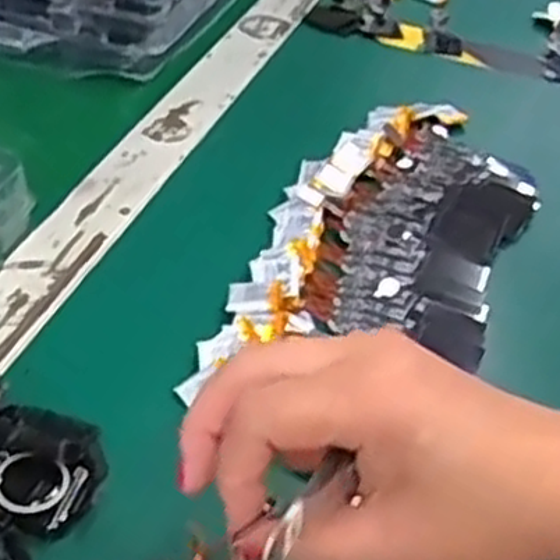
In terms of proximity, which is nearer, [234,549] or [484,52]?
[234,549]

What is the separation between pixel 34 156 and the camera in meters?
0.727

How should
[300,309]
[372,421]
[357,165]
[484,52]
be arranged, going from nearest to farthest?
[372,421]
[300,309]
[357,165]
[484,52]

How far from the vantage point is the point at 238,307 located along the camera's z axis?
0.453 m

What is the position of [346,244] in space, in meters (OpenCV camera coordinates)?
(0.034, -0.018, 0.500)

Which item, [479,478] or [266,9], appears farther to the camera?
[266,9]

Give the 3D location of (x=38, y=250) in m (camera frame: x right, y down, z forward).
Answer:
(-0.122, -0.015, 0.480)

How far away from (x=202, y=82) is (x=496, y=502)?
0.419 metres

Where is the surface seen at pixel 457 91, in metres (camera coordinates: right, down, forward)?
(0.130, -0.139, 0.721)

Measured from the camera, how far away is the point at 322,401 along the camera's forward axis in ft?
0.901

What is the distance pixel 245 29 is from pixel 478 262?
31.0 centimetres

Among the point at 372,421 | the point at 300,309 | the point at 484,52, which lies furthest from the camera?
the point at 484,52

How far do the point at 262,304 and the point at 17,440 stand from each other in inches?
5.23

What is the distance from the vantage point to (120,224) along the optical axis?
0.505 m

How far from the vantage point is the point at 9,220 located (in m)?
0.487

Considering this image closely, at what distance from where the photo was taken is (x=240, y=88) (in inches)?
25.24

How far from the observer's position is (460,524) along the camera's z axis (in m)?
0.281

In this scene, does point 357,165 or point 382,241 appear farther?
point 357,165

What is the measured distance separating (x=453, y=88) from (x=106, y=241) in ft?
1.106

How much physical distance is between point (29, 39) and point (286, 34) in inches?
7.35

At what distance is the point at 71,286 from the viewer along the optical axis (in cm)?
46.7

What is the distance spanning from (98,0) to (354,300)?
0.295 metres

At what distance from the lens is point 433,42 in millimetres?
719
